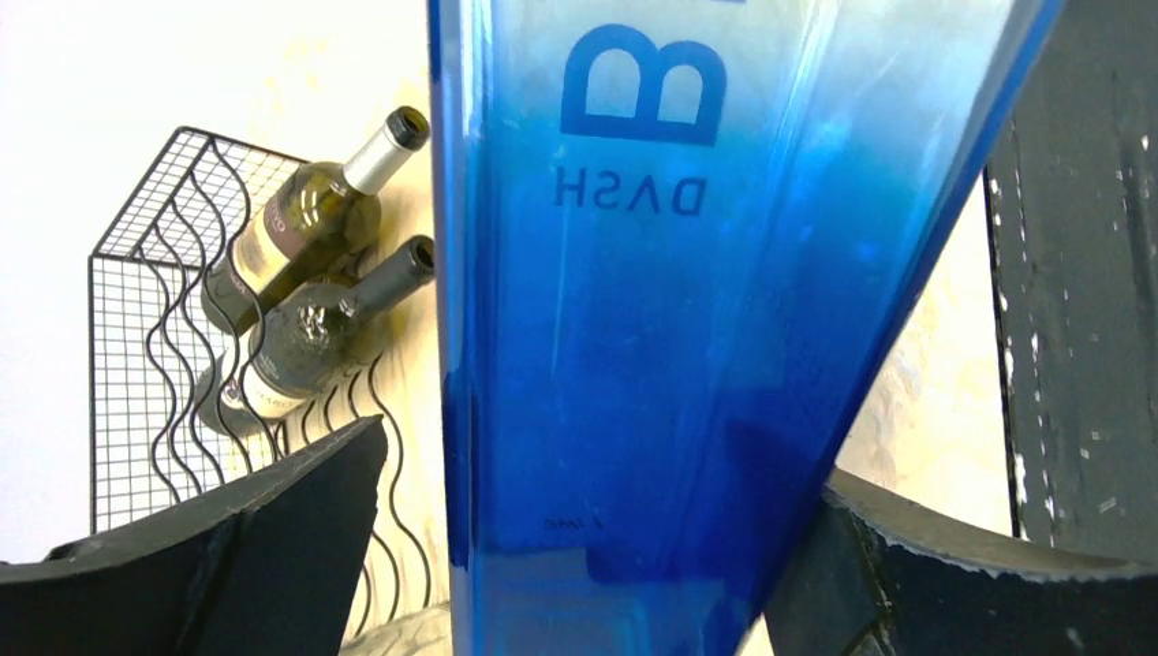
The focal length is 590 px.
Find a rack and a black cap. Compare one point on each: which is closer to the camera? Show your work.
Rack: pixel (163, 458), depth: about 47.7 cm
Black cap: pixel (407, 126), depth: about 38.5 cm
Depths: 38.5 < 47.7
Closer to the camera: black cap
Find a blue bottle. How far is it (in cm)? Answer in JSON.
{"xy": [709, 156], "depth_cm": 6.2}
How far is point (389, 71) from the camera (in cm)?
51.1
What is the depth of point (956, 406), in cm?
23.9
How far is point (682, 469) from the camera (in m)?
0.08
